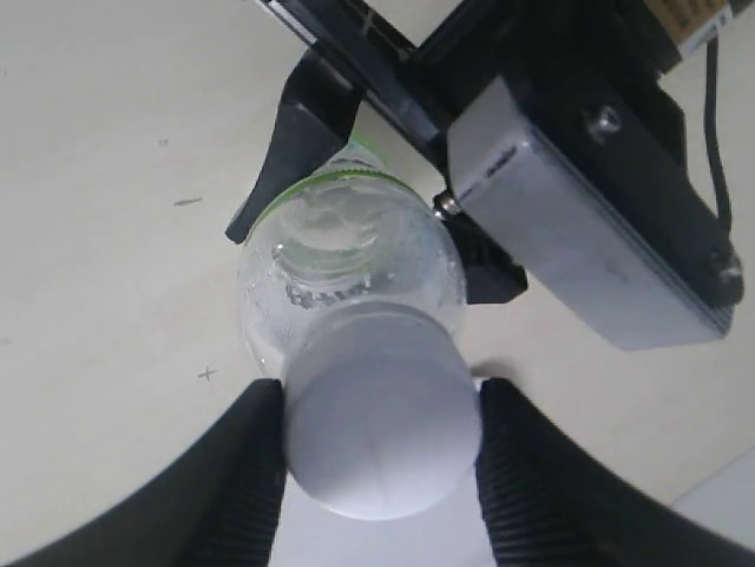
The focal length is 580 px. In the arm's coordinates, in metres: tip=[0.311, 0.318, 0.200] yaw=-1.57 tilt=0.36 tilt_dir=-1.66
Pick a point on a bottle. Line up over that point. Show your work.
Bottle: at (352, 294)
Going straight down, the gripper lands at: (229, 175)
Offset right in the image ~ 0.002 m
Offset up in the image ~ 0.017 m, ignoring height (the point only appears below the landing spot because of the viewpoint)
Image right, in the arm's axes = (cos(yaw), sin(yaw)) = (cos(-1.57), sin(-1.57)) = (0.001, -1.000)
Image up, in the arm's axes = (-sin(yaw), cos(yaw)) = (1.000, 0.001)
Move = offset right * image right + offset up * image up = 0.002 * (0.001, -1.000) + 0.017 * (1.000, 0.001) = (0.017, -0.002) m
Target = tip + move = (0.311, 0.318) + (0.017, -0.002) = (0.328, 0.316) m
Length of the move = sqrt(0.017**2 + (-0.002)**2) = 0.017 m
Lined up to begin with (within 0.02 m)? 0.017 < 0.02, so yes
